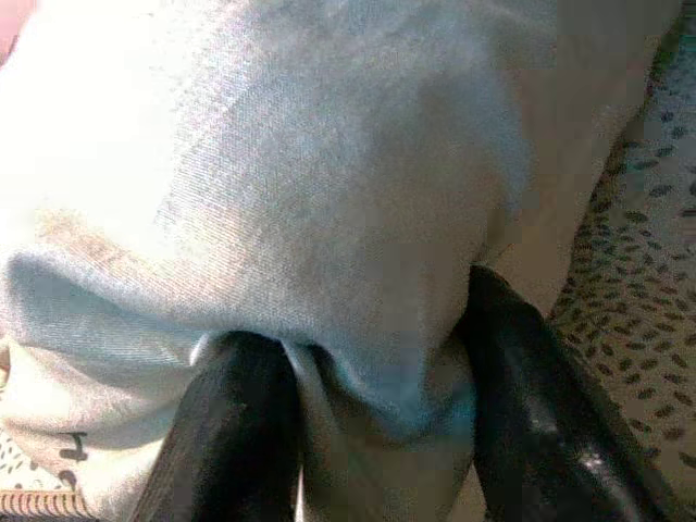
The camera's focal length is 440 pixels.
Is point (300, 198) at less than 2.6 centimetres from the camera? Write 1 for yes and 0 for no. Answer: 0
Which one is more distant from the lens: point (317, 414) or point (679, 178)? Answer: point (679, 178)
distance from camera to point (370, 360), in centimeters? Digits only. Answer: 6.5
